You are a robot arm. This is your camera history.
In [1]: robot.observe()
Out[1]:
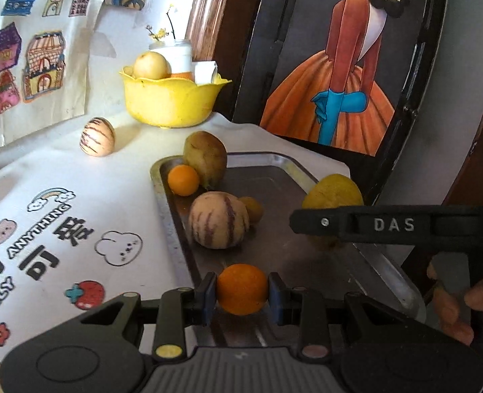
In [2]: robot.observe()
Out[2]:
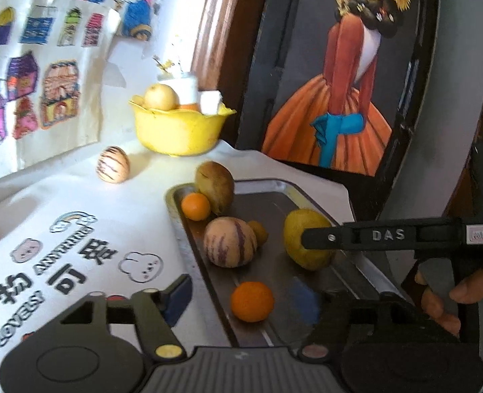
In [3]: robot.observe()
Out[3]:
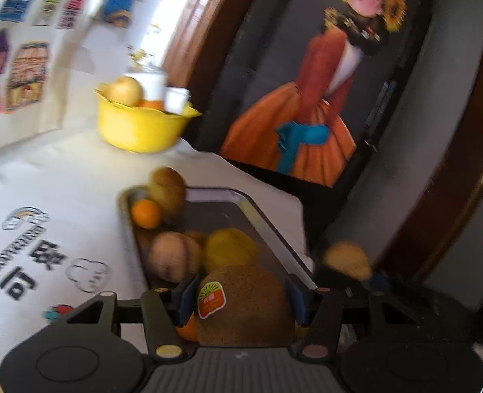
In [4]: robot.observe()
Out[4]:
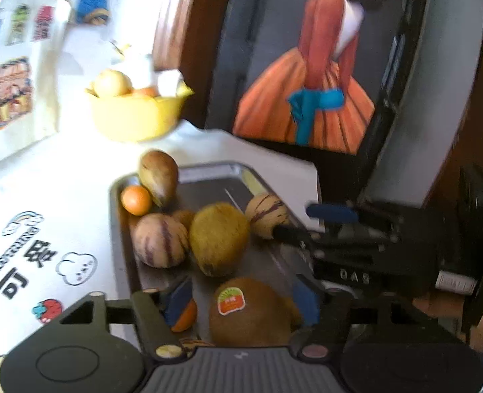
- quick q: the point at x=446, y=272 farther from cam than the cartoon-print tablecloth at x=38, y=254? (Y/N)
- N
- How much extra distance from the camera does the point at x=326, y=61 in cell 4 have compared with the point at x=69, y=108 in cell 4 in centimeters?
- About 38.3 cm
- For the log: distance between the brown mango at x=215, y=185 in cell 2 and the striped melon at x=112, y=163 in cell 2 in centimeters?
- About 15.3 cm
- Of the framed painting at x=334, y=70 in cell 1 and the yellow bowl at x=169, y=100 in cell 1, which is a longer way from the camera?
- The framed painting
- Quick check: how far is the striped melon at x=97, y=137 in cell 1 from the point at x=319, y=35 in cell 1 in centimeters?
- About 74.6 cm
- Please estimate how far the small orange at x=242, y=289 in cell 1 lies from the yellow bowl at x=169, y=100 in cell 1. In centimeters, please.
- About 34.3 cm
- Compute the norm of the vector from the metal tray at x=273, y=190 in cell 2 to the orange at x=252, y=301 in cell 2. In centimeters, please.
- About 24.2 cm
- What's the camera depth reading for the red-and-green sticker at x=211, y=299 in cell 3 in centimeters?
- About 12.1 cm
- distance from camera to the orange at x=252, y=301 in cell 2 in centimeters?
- About 17.4 cm
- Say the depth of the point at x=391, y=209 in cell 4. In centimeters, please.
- About 21.1 cm
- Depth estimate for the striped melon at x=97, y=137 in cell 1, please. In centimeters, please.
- About 27.9 cm
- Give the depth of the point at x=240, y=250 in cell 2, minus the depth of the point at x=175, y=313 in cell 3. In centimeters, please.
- 12.1 cm
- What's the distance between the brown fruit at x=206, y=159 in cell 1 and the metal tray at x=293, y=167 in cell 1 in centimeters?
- About 13.7 cm
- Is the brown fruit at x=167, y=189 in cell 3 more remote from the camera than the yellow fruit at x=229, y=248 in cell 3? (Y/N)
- Y
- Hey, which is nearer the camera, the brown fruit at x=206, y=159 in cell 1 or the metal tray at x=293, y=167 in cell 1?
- The brown fruit
